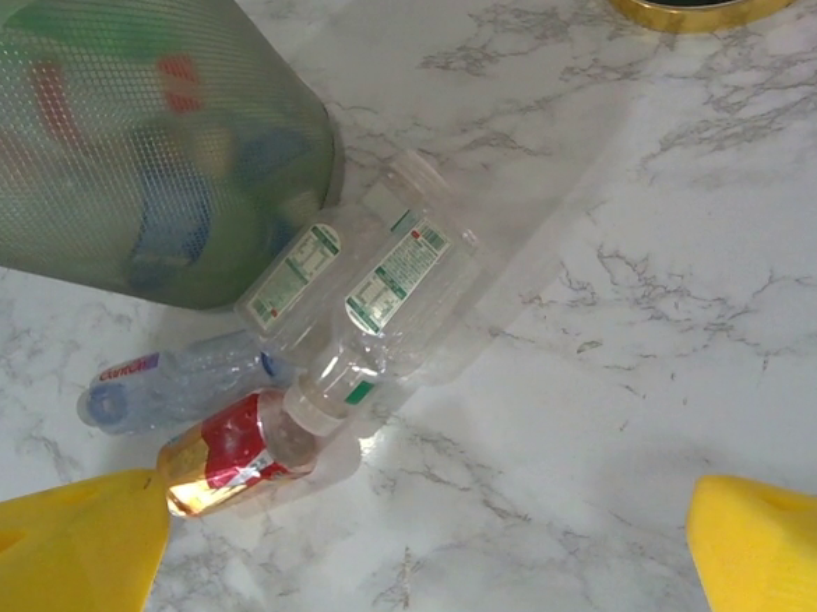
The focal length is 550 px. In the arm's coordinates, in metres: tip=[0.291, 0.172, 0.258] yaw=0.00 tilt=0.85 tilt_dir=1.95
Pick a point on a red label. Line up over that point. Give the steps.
Red label: at (239, 460)
Spot straight below the gripper: (602, 492)
Offset right in the image: about -0.204 m
Offset up in the image: about 0.016 m
Image right, in the arm's axes = (cos(yaw), sin(yaw)) = (cos(0.00), sin(0.00)) = (1.000, 0.000)
Image up, in the arm's axes = (-sin(yaw), cos(yaw)) = (0.000, 1.000)
Move = offset right * image right + offset up * image up = -0.204 * (1.000, 0.000) + 0.016 * (0.000, 1.000) = (-0.204, 0.016) m
Goal = tip + move = (0.291, 0.172) + (-0.204, 0.016) = (0.087, 0.188) m
Length of the move = sqrt((-0.204)^2 + 0.016^2) = 0.205 m
Lined up before moving (within 0.02 m)? 0.205 >= 0.02, so no
